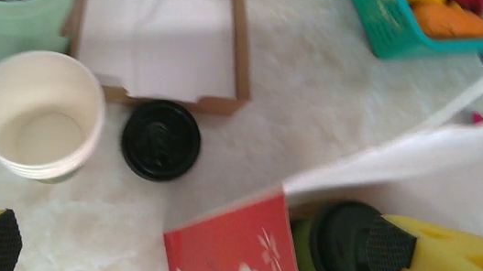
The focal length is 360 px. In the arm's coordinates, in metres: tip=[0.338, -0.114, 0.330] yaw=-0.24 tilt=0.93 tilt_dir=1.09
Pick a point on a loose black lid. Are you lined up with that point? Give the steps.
Loose black lid: pixel (160, 139)
Spot straight below the gripper: (98, 257)
Gap right in the picture ≈ 0.054 m
Gap up in the picture ≈ 0.124 m
Picture right, in the arm's axes = (cos(yaw), sin(yaw)) = (cos(-0.24), sin(-0.24)) = (0.971, -0.238)
Picture up, in the arm's axes = (-sin(yaw), cos(yaw)) = (0.238, 0.971)
Move = gap right × picture right + gap up × picture up = 0.054 × (0.971, -0.238) + 0.124 × (0.238, 0.971) = (0.082, 0.108) m
New position = tip + move = (0.338, -0.114) + (0.082, 0.108) = (0.420, -0.006) m
Length of the move = √(0.082² + 0.108²) = 0.136 m
Lined up (within 0.02 m)? 0.136 ≥ 0.02, so no
